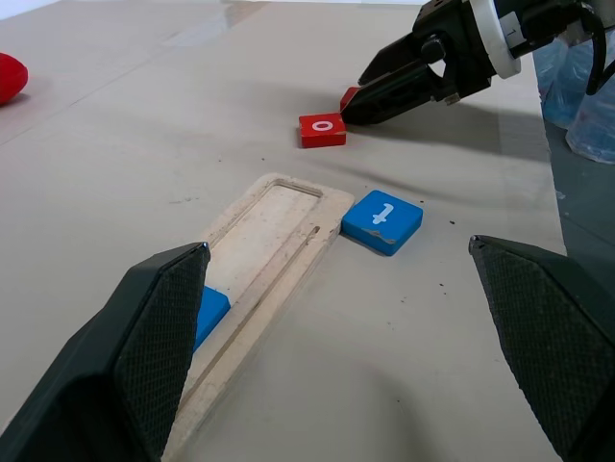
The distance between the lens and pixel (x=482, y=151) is 25 cm.
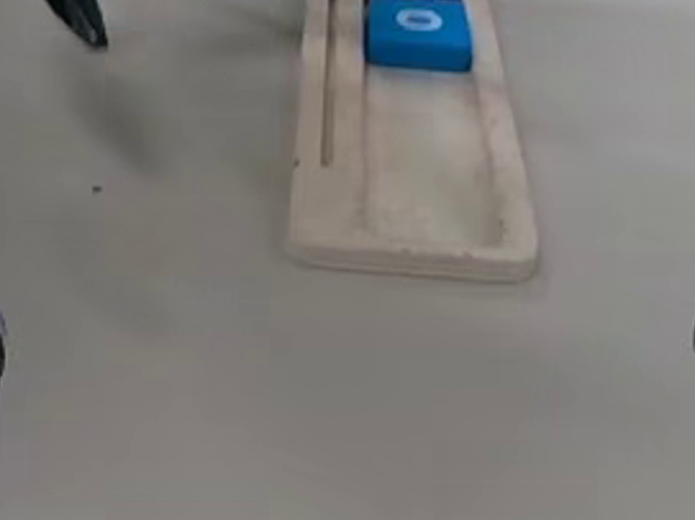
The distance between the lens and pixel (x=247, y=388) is 20 cm.
